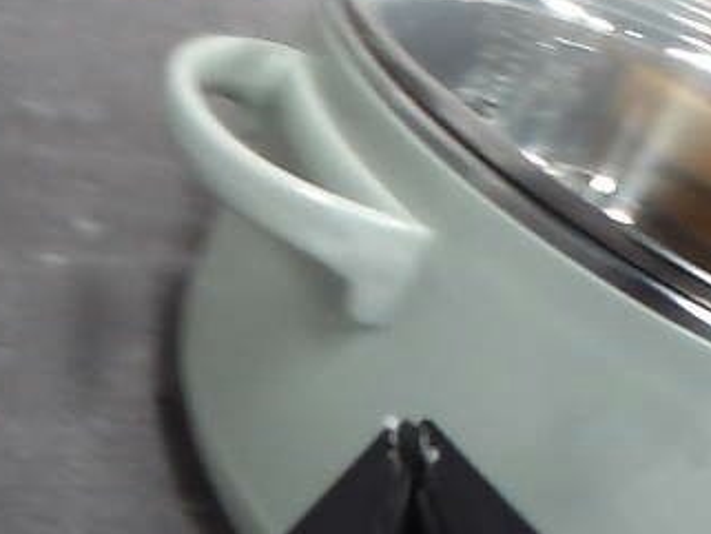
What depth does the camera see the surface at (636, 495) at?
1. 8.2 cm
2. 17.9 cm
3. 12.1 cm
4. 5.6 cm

2

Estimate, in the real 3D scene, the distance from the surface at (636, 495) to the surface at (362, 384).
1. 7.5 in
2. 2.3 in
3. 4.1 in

2

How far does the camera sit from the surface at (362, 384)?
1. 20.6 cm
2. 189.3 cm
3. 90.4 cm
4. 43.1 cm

1

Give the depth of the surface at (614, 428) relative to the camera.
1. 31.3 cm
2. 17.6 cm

2

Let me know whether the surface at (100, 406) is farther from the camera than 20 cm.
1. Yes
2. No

1

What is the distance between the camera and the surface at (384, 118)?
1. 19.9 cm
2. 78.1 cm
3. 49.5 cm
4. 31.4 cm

1

